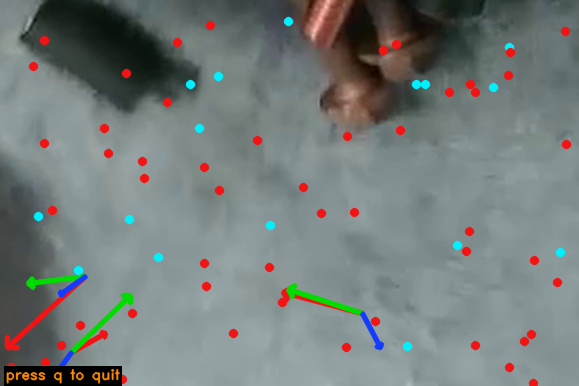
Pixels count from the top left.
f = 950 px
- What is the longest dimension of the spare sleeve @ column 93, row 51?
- 38 mm
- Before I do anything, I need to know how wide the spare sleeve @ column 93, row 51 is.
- 19 mm
